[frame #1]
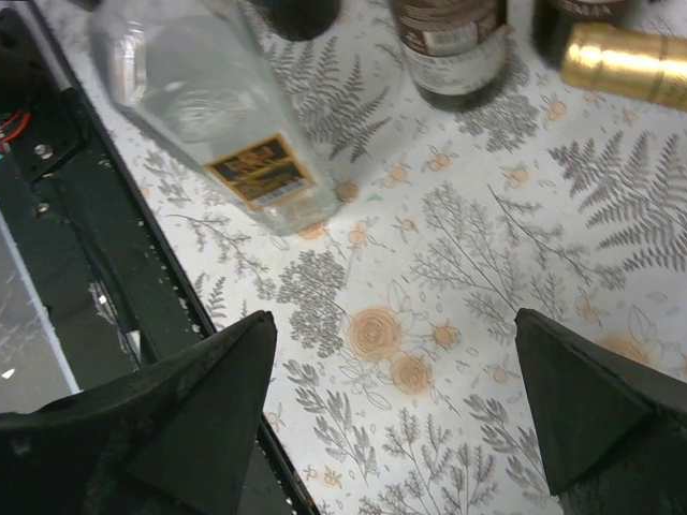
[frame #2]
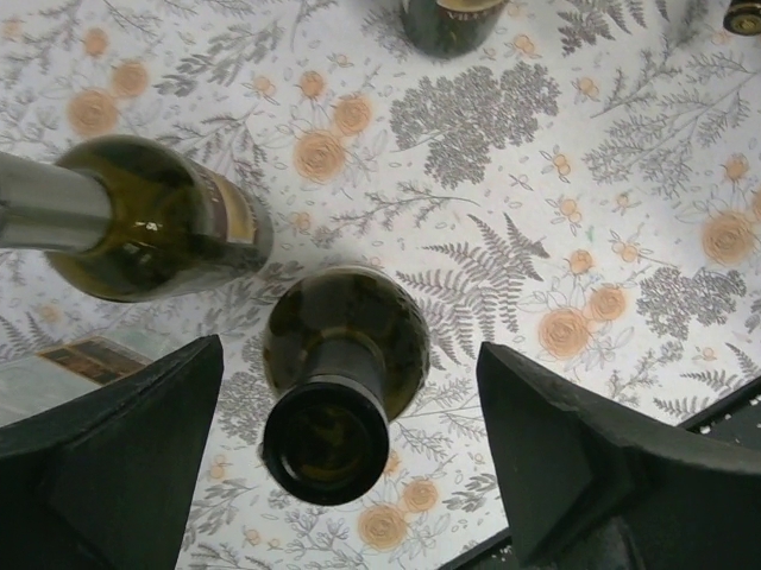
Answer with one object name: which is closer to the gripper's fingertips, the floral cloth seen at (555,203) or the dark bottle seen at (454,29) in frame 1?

the dark bottle

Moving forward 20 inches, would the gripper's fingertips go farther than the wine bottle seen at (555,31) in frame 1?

yes

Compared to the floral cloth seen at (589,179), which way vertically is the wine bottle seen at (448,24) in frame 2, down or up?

up

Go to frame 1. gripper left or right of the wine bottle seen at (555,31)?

left

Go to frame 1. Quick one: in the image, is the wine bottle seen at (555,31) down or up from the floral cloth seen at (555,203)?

up

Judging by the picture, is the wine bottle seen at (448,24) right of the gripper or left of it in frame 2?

right

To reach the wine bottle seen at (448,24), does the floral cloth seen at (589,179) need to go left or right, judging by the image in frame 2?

left

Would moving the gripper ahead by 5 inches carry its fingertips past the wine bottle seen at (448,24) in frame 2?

no

